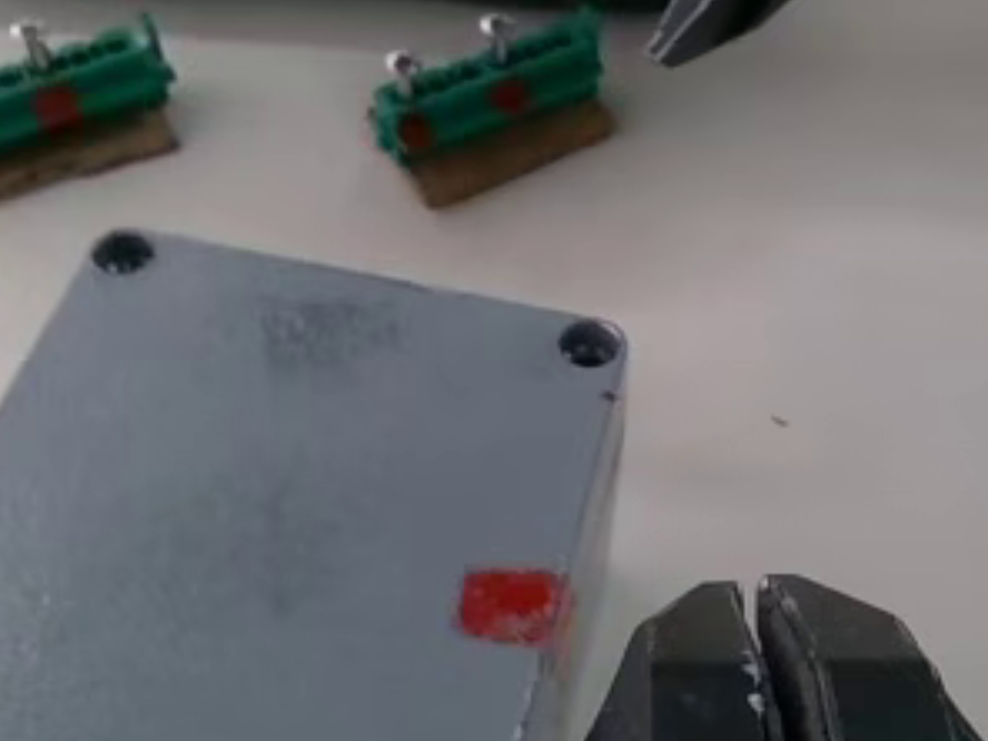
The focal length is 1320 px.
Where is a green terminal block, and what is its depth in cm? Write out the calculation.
Location: (472, 121)
Opposite edges: (382, 146), (598, 58)
Apparent span = √((598 − 382)² + (146 − 58)²) = 233 px
Actual span ≈ 4.6 cm
Depth = focal length × actual span ÷ apparent span = 1320 × 4.6 ÷ 233 = 26.1 cm
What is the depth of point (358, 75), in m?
0.268
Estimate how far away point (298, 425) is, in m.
0.154
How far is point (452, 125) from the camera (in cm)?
25.0
